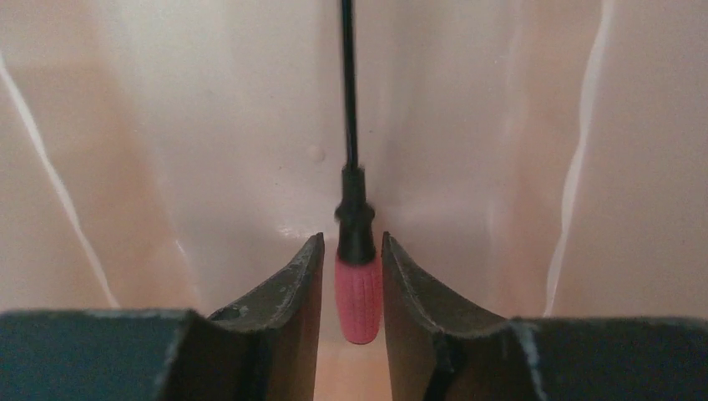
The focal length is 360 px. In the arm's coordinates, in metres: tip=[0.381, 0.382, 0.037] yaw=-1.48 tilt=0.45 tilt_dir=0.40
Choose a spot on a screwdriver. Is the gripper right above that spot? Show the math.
Screwdriver: at (359, 296)
Where the gripper would land: (353, 241)
Error right in the image ≈ 0.004 m
Error up in the image ≈ -0.018 m
Image right, in the arm's axes = (cos(yaw), sin(yaw)) = (cos(-1.48), sin(-1.48)) = (0.091, -0.996)
Image up, in the arm's axes = (-sin(yaw), cos(yaw)) = (0.996, 0.091)
Move = error right * image right + error up * image up = 0.004 * (0.091, -0.996) + (-0.018) * (0.996, 0.091) = (-0.018, -0.006) m
Goal = tip + move = (0.381, 0.382) + (-0.018, -0.006) = (0.363, 0.376) m
Distance to move = sqrt((-0.018)^2 + (-0.006)^2) = 0.019 m
Lined up (within 0.02 m)? 0.019 < 0.02, so yes
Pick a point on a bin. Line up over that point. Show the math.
Bin: at (168, 126)
Where the gripper would land: (353, 241)
Error right in the image ≈ -0.081 m
Error up in the image ≈ 0.043 m
Image right, in the arm's axes = (cos(yaw), sin(yaw)) = (cos(-1.48), sin(-1.48)) = (0.091, -0.996)
Image up, in the arm's axes = (-sin(yaw), cos(yaw)) = (0.996, 0.091)
Move = error right * image right + error up * image up = -0.081 * (0.091, -0.996) + 0.043 * (0.996, 0.091) = (0.035, 0.085) m
Goal = tip + move = (0.381, 0.382) + (0.035, 0.085) = (0.416, 0.467) m
Distance to move = sqrt(0.035^2 + 0.085^2) = 0.092 m
Already lined up (within 0.02 m)? 0.092 >= 0.02, so no
